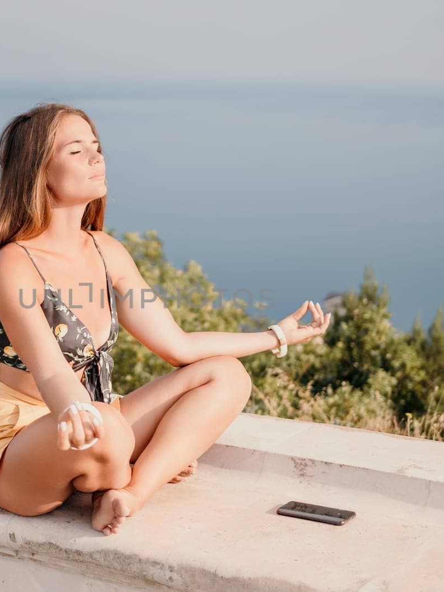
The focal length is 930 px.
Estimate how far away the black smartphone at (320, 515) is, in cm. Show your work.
Edge pixels: (279, 507), (350, 519)
Physical size across the view ≈ 20.4 cm
Apparent size = √((350 − 279)² + (519 − 507)²) = 72 px
Distance = focal length × physical size / apparent size = 930 × 20.4 / 72 = 263.5 cm
